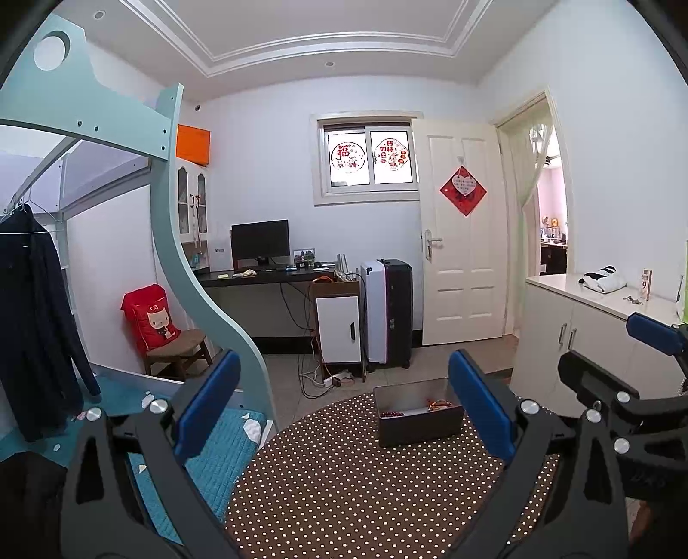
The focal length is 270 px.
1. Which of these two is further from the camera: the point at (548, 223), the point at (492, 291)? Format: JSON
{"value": "point at (548, 223)"}
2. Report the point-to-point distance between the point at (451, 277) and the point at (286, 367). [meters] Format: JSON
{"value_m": 1.6}
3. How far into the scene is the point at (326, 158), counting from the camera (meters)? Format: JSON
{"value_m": 2.3}
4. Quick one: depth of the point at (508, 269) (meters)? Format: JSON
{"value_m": 2.1}
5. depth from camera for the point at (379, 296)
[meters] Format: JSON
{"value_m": 1.8}
